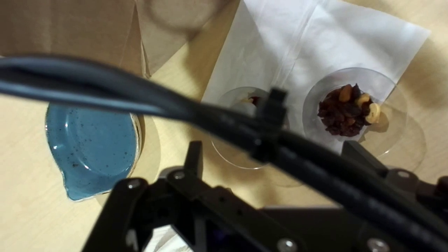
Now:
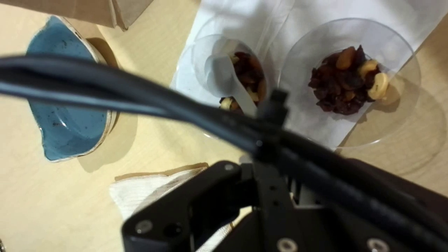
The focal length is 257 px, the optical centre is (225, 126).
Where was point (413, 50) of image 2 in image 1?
[394, 83]
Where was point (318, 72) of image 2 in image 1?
[324, 105]
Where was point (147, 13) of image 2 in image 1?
[170, 62]
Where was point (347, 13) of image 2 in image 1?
[341, 59]
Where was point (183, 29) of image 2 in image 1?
[204, 75]
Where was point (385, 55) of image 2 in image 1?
[374, 89]
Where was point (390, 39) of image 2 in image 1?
[376, 77]
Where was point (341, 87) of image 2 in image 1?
[344, 115]
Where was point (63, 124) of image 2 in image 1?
[83, 165]
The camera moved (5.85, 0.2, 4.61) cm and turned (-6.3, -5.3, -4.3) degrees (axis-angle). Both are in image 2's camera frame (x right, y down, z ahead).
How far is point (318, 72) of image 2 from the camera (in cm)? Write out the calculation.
Match in image 1: (324, 105)
Lens distortion: small
Corrected for the turn = (324, 105) rotated by (6.3, 5.3, 4.3) degrees = (357, 84)
Shift in x = 357 - 318 = 39 px
Pixels from centre = 357 - 225 = 132 px
Depth = (focal length * move right - pixels from centre * move ahead) / shift = (257 * 5.85 - 132 * 4.61) / 39 = (1503.45 - 608.52) / 39 = 894.93 / 39 = 22.9 cm
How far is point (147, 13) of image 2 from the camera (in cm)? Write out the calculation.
Match in image 1: (170, 62)
Lens distortion: small
Corrected for the turn = (170, 62) rotated by (6.3, 5.3, 4.3) degrees = (199, 29)
Shift in x = 199 - 147 = 52 px
Pixels from centre = 199 - 225 = -26 px
Depth = (focal length * move right - pixels from centre * move ahead) / shift = (257 * 5.85 - (-26) * 4.61) / 52 = (1503.45 - (-119.86)) / 52 = 1623.31 / 52 = 31.2 cm
